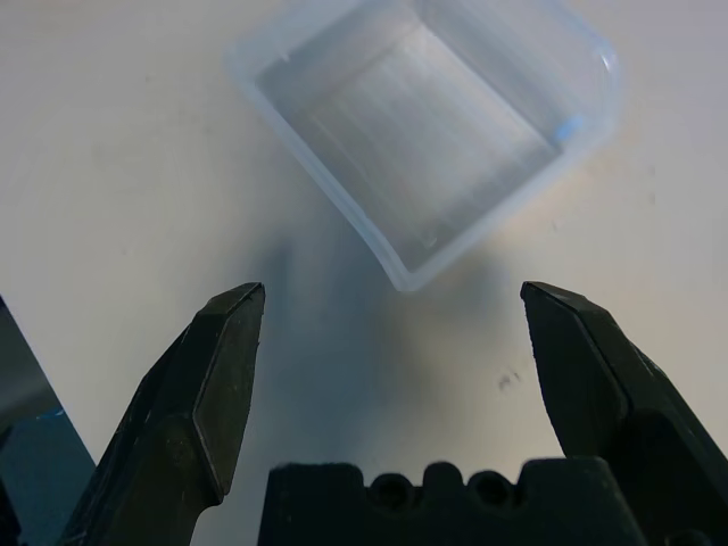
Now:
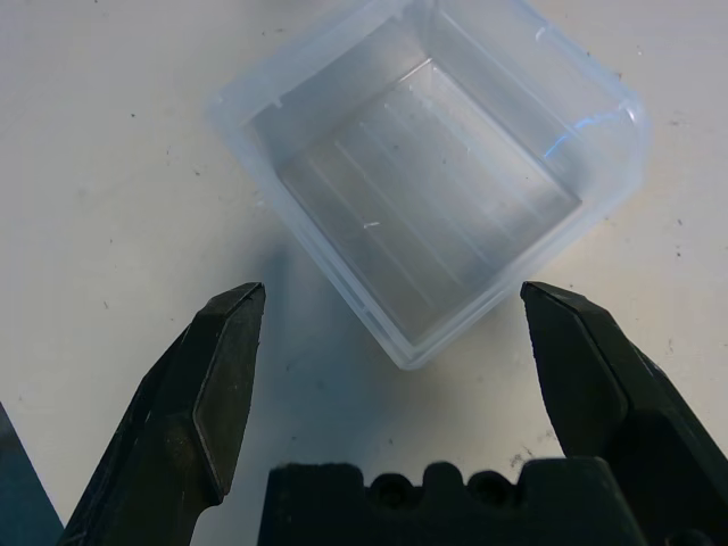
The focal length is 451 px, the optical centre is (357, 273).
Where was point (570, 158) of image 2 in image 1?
[552, 112]
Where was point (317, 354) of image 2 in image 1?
[324, 289]
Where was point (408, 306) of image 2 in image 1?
[406, 246]
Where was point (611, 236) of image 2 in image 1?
[588, 181]
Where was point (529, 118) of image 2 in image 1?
[515, 77]
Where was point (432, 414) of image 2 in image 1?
[428, 339]
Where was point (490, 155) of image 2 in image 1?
[480, 111]
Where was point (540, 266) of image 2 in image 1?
[524, 209]
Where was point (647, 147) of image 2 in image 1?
[622, 102]
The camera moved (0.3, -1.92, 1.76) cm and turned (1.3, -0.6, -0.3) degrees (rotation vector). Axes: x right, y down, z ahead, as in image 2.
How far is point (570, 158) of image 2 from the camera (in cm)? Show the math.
Match in image 1: (552, 112)
Lens distortion: small
Corrected for the turn = (552, 112) rotated by (-1.3, 0.6, 0.3) degrees = (557, 124)
Shift in y = 124 - 158 = -34 px
Pixels from centre = 124 - 273 = -149 px
Depth = (focal length * move down - pixels from centre * move ahead) / shift = (451 * (-1.92) - (-149) * 1.76) / (-34) = (-865.92 - (-262.24)) / (-34) = -603.68 / (-34) = 17.8 cm
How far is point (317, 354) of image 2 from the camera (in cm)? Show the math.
Match in image 1: (324, 289)
Lens distortion: small
Corrected for the turn = (324, 289) rotated by (-1.3, 0.6, 0.3) degrees = (329, 299)
Shift in y = 299 - 354 = -55 px
Pixels from centre = 299 - 273 = 26 px
Depth = (focal length * move down - pixels from centre * move ahead) / shift = (451 * (-1.92) - 26 * 1.76) / (-55) = (-865.92 - 45.76) / (-55) = -911.68 / (-55) = 16.6 cm
